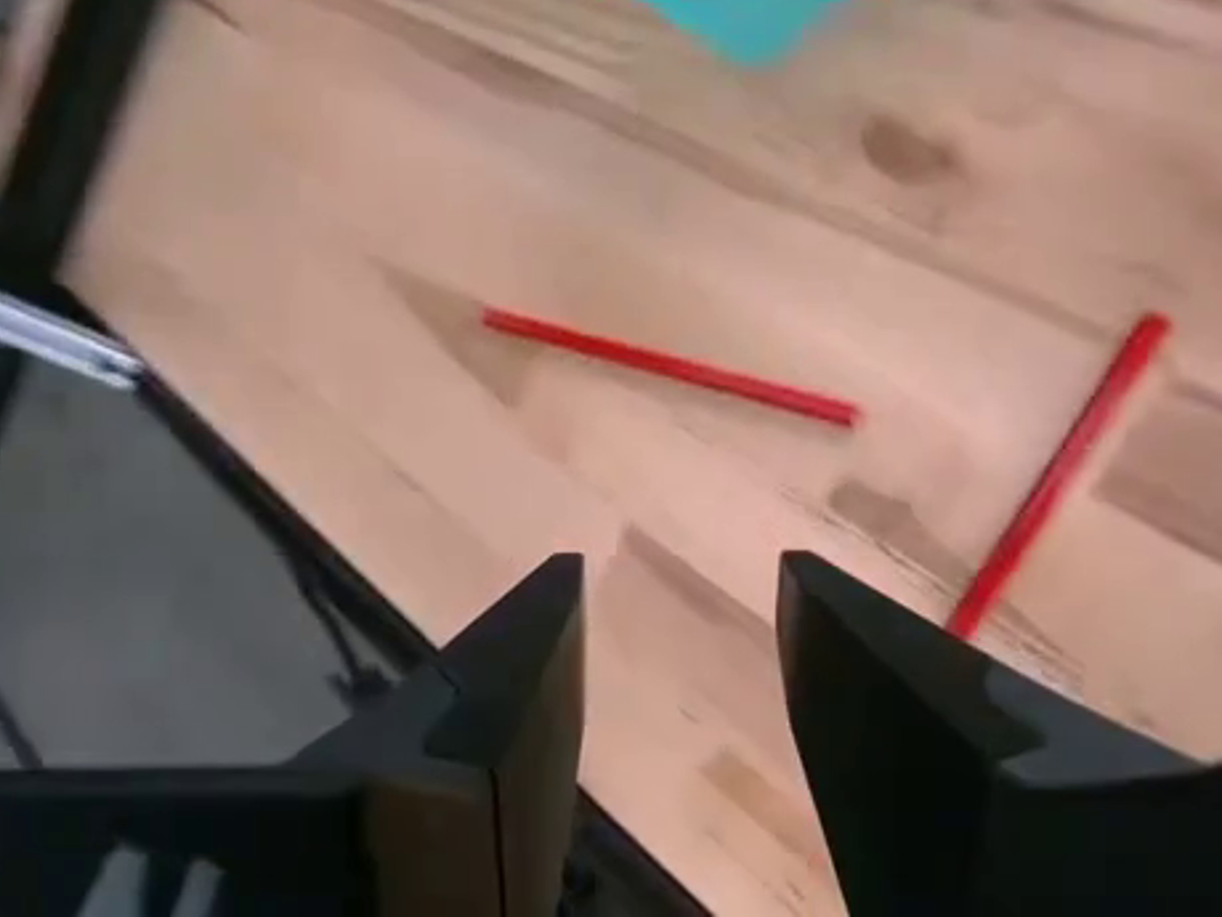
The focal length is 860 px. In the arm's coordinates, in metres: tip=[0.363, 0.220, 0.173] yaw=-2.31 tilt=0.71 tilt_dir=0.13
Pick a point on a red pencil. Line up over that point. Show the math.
Red pencil: at (1135, 357)
Where the gripper would land: (978, 535)
Error right in the image ≈ 0.044 m
Error up in the image ≈ 0.051 m
Image right, in the arm's axes = (cos(yaw), sin(yaw)) = (cos(-2.31), sin(-2.31)) = (-0.674, -0.739)
Image up, in the arm's axes = (-sin(yaw), cos(yaw)) = (0.739, -0.674)
Move = error right × image right + error up × image up = 0.044 × (-0.674, -0.739) + 0.051 × (0.739, -0.674) = (0.008, -0.067) m
Target = tip + move = (0.363, 0.220) + (0.008, -0.067) = (0.371, 0.153) m
Distance to move = √(0.008² + (-0.067)²) = 0.067 m
Lined up before the move (within 0.02 m)? 0.067 ≥ 0.02, so no
